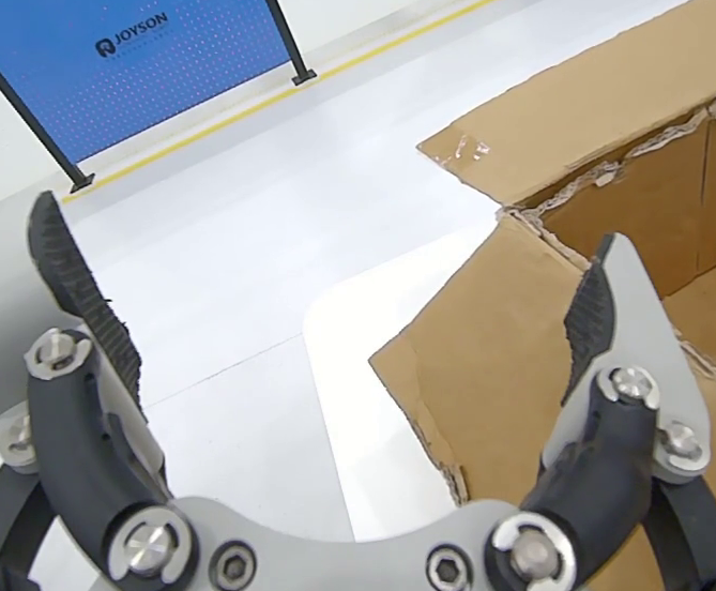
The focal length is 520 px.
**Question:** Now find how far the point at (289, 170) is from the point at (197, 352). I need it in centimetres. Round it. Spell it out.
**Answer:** eighty-eight centimetres

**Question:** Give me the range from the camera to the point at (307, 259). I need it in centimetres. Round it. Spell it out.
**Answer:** one hundred sixty-seven centimetres

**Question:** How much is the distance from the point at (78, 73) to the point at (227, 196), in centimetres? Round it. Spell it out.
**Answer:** one hundred twenty centimetres

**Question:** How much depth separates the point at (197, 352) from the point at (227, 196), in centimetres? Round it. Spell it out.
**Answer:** fifty-four centimetres

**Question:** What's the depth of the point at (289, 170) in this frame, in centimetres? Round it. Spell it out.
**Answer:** two hundred eight centimetres

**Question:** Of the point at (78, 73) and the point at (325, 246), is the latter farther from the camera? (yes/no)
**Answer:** no

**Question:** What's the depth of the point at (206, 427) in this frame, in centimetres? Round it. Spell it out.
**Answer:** one hundred thirty-eight centimetres

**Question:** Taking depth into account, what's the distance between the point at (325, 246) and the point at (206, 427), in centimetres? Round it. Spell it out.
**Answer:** sixty-five centimetres

